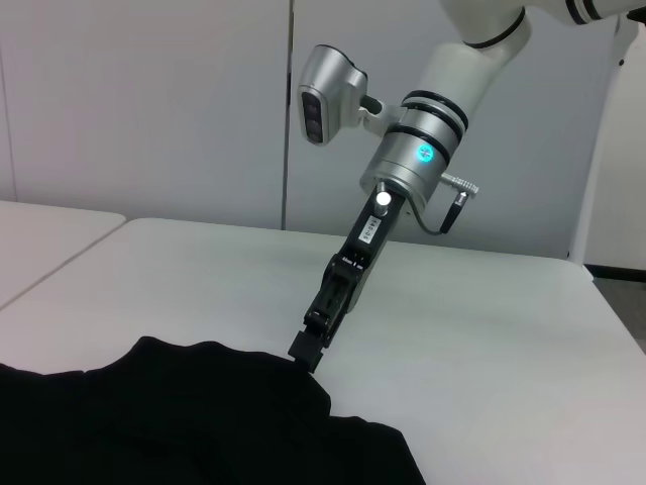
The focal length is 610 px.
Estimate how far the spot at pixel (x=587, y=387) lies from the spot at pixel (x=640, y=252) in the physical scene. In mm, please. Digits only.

1843

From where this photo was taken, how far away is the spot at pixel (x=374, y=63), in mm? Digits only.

761

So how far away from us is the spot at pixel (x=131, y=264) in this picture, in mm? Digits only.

691

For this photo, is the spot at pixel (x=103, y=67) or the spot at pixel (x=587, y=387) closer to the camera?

spot at pixel (x=587, y=387)

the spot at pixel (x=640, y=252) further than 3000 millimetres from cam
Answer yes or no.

No.

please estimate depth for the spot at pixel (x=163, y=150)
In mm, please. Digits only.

841

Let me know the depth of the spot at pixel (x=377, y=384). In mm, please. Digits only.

490

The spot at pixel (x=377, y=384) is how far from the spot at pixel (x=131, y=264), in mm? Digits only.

337

